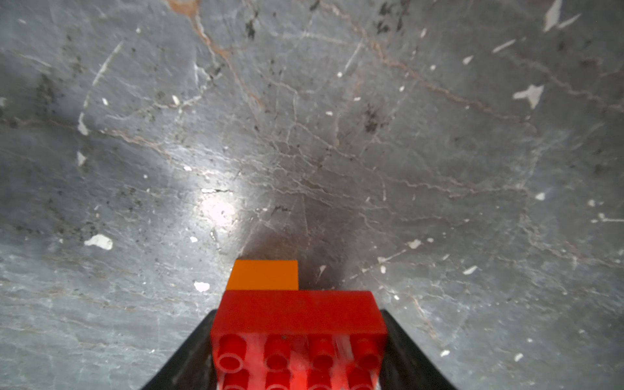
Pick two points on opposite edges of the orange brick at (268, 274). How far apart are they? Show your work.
Physical size ~ 3.1 cm
Edges: (230, 275), (297, 274)
Apparent size = sqrt((297 - 230)**2 + (275 - 274)**2) = 67 px
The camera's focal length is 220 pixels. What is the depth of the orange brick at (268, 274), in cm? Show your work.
Depth = focal length * physical size / apparent size = 220 * 3.1 / 67 = 10.2 cm
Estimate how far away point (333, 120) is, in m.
0.09
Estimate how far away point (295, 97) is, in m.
0.08
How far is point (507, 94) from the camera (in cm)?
8.5
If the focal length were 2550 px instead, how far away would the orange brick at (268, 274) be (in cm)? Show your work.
Depth = focal length * physical size / apparent size = 2550 * 3.1 / 67 = 118.0 cm
